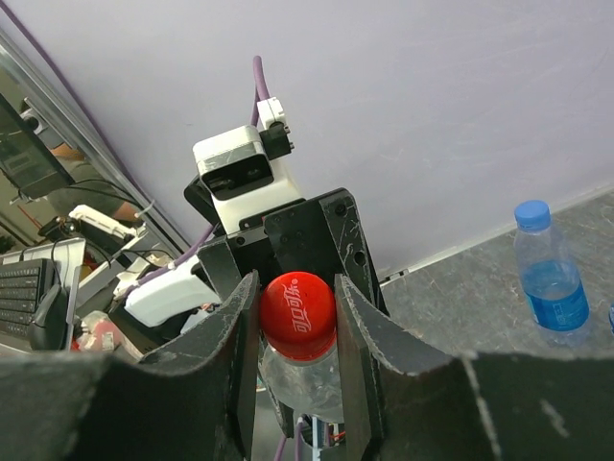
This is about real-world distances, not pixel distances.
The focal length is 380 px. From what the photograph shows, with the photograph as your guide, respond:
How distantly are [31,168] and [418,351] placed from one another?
0.652 m

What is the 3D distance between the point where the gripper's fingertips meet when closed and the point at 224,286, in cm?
10.3

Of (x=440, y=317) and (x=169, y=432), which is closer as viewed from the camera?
(x=169, y=432)

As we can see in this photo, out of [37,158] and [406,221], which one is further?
[406,221]

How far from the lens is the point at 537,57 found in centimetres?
58.7

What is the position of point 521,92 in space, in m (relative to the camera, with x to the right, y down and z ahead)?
(0.359, -0.230, 0.617)

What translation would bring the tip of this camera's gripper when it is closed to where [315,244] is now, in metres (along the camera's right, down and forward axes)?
(0.009, -0.012, 0.106)

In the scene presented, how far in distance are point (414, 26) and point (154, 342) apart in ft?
1.973

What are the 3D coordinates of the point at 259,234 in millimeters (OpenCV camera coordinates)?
(-31, 2, 255)

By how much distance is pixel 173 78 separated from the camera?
0.612 meters

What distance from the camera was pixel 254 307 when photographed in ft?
0.353

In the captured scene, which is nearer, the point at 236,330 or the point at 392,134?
the point at 236,330

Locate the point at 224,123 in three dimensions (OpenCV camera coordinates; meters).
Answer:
(-0.142, -0.188, 0.653)

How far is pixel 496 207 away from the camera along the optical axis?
2.418 feet

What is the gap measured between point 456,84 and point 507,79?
8.3 cm

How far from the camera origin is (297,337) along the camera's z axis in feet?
0.410

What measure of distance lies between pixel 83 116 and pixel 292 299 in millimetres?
673

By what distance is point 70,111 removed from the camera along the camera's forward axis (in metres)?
0.624

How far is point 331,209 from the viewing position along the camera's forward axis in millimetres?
237

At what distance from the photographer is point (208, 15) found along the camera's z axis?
562 millimetres

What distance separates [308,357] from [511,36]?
0.641 meters

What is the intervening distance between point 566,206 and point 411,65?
373 mm

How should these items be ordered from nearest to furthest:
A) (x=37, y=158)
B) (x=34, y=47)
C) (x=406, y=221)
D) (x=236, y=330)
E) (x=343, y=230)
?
1. (x=236, y=330)
2. (x=343, y=230)
3. (x=37, y=158)
4. (x=34, y=47)
5. (x=406, y=221)

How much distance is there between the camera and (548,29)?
22.23 inches

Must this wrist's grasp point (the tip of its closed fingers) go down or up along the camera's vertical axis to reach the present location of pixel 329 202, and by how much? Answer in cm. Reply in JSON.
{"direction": "up", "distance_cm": 3.9}

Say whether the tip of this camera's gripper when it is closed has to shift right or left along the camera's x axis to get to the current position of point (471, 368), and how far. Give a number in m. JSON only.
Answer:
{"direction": "right", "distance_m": 0.017}

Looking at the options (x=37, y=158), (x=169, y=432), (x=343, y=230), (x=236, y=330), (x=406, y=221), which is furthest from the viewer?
(x=406, y=221)
